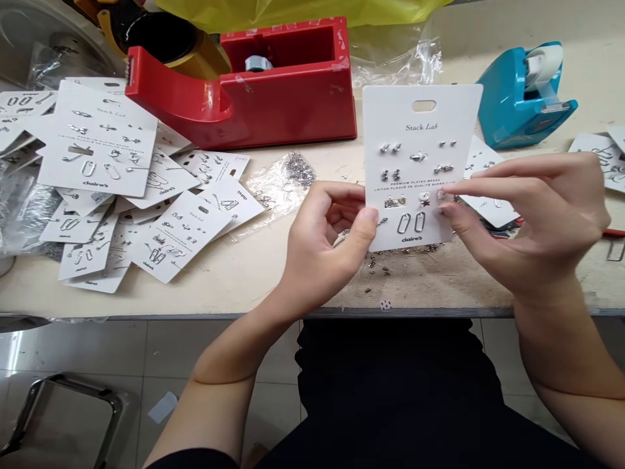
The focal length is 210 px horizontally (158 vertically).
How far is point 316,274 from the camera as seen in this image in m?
0.13

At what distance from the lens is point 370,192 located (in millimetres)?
133

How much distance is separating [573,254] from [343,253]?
0.12 meters

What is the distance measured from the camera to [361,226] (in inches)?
5.16

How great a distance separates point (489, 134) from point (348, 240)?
24.7 cm

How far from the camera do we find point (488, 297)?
0.640 ft

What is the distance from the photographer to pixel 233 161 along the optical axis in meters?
0.28

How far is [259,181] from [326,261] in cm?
19.2

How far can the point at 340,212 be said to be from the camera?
170mm

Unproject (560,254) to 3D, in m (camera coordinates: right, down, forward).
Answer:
(0.133, 0.014, 0.094)

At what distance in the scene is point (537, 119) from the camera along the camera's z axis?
16.2cm

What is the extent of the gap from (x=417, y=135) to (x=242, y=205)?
20.7 cm

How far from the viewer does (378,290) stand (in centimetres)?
22.2

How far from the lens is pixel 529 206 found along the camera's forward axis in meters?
0.09

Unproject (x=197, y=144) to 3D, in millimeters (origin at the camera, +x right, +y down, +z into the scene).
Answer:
(-147, -157, 290)

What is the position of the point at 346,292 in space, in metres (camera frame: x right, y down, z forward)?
(0.039, 0.088, 0.230)

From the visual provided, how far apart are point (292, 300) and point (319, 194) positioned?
9.9 centimetres
